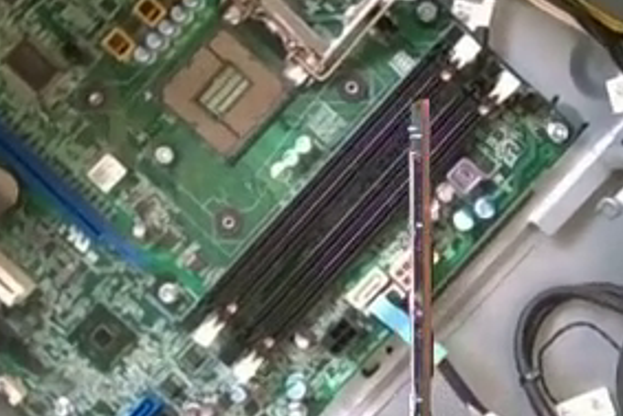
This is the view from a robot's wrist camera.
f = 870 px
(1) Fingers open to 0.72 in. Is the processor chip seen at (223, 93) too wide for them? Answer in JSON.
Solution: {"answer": true}
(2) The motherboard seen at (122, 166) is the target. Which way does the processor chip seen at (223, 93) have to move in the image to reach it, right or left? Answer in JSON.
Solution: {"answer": "left"}
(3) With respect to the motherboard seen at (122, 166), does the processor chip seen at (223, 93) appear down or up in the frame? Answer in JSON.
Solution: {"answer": "up"}
